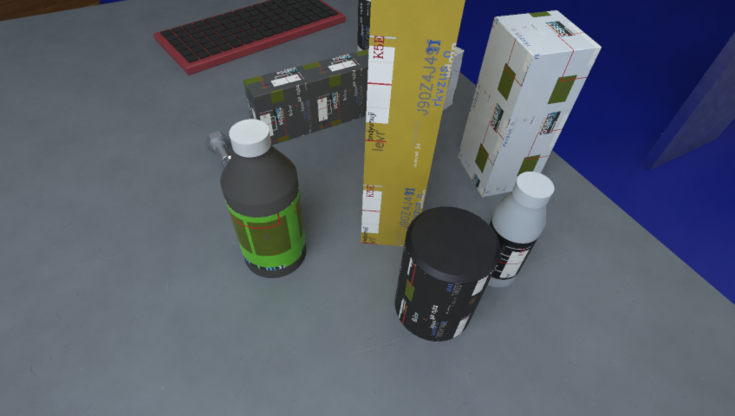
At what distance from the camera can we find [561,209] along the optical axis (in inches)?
19.88

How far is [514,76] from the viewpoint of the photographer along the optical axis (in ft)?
1.327

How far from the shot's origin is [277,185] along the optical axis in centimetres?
34.8

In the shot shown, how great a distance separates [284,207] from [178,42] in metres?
0.479

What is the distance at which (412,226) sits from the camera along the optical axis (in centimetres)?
34.1

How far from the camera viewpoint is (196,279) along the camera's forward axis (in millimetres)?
426

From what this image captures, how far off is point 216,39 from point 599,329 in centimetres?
67.3

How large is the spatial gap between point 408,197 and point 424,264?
0.323 ft

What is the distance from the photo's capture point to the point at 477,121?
49.0 cm

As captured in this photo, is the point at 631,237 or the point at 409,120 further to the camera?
the point at 631,237

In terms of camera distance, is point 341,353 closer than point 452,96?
Yes

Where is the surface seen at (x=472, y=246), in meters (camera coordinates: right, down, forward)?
(0.081, 0.030, 0.329)

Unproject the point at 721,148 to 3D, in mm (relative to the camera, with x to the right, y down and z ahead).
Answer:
(1543, -259, 1867)

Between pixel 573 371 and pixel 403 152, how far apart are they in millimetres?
245

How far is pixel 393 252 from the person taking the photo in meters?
0.456

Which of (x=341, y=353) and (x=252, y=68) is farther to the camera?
(x=252, y=68)

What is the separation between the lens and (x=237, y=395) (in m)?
0.356
